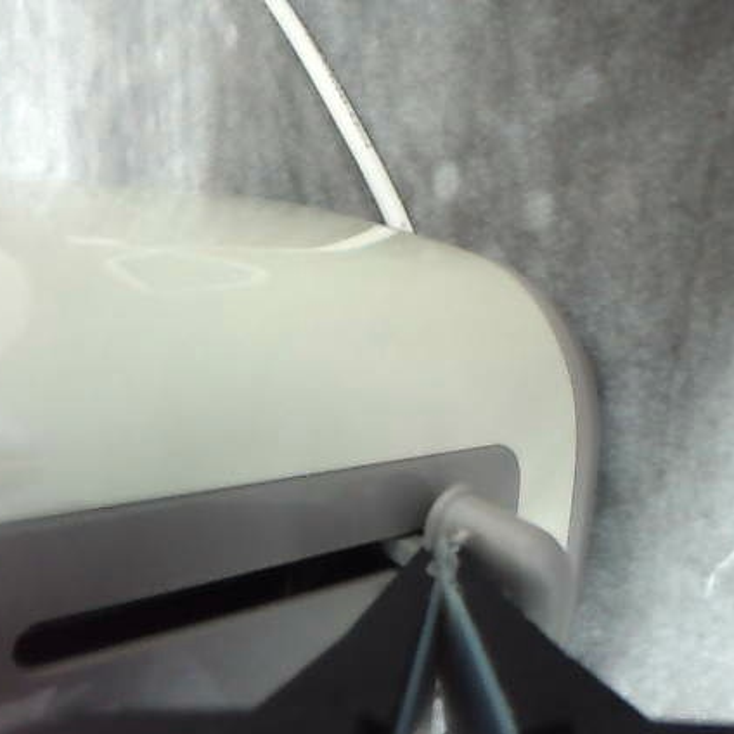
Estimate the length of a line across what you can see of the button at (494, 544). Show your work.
True size ≈ 3.1 cm
Edge pixels: (434, 502), (575, 602)
Size in pixels = √((575 − 434)² + (602 − 502)²) = 173 px
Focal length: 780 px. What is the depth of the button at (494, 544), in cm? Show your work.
Depth = focal length × true size ÷ size in pixels = 780 × 3.1 ÷ 173 = 14.0 cm
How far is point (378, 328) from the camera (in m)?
0.14
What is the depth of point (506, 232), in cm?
21.5
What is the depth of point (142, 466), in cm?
10.6
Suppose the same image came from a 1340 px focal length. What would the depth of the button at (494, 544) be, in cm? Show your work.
Depth = focal length × true size ÷ size in pixels = 1340 × 3.1 ÷ 173 = 24.0 cm
